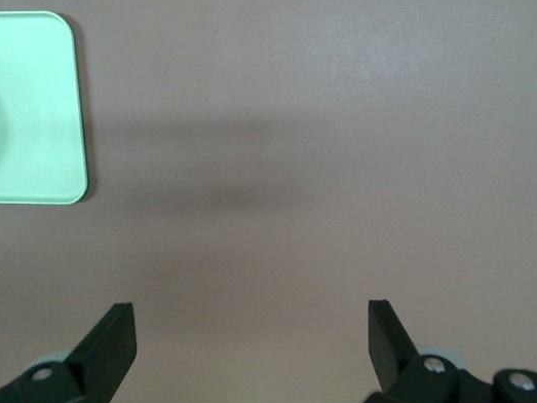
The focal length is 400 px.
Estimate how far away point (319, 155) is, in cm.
54.3
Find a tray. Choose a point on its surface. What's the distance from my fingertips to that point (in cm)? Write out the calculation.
Where the fingertips would meet: pixel (252, 307), depth ≈ 16.4 cm
Tray: pixel (12, 59), depth ≈ 54.3 cm
Forward = object depth − fingertip depth = 54.3 − 16.4 = 37.9 cm
Right of the fingertips ≈ -35.6 cm
Down from the fingertips ≈ -20.3 cm
Total distance = √(forward² + right² + down²) = √(37.9² + (-35.6)² + (-20.3)²) = 55.8 cm
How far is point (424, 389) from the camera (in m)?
0.10
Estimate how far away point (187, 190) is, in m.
0.57
